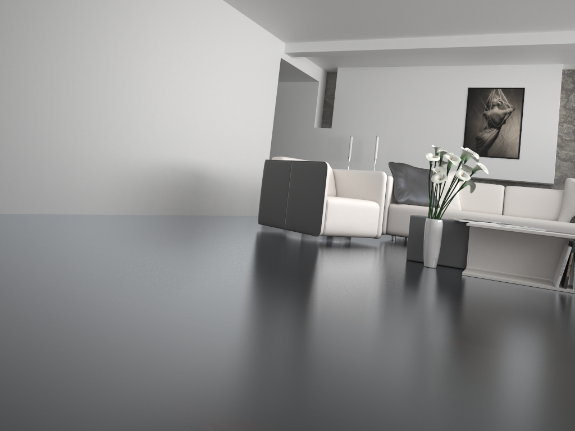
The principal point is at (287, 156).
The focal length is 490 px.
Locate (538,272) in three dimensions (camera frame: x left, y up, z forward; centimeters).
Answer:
(-156, -72, 307)

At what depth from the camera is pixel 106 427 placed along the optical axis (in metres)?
0.76

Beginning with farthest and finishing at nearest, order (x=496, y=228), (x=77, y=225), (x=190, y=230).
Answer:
1. (x=190, y=230)
2. (x=77, y=225)
3. (x=496, y=228)

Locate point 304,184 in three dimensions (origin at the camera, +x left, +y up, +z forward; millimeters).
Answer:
(-145, -243, 4185)

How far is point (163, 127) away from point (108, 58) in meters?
0.94

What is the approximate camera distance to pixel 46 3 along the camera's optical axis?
374 cm

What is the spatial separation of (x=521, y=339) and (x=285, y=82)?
7.31 m

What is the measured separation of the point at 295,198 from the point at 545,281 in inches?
78.7

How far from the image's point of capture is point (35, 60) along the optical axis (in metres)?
3.69

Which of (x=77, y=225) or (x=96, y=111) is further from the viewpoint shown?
(x=96, y=111)

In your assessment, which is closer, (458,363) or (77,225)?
(458,363)

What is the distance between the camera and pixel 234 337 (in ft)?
4.18

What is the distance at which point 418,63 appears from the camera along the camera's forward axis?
7.43m

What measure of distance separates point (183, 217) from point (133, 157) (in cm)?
85

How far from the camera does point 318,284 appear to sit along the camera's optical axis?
7.04ft

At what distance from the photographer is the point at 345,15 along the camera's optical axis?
5786mm

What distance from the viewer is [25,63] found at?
11.9 ft

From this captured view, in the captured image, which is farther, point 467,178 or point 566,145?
point 566,145

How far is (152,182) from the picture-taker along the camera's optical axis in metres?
4.90

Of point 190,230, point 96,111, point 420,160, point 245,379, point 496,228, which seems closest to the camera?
point 245,379

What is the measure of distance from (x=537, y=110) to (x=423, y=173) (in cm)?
256

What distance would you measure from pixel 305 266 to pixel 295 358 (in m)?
1.48

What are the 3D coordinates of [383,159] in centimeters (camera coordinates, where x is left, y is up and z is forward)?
(-148, -4, 766)
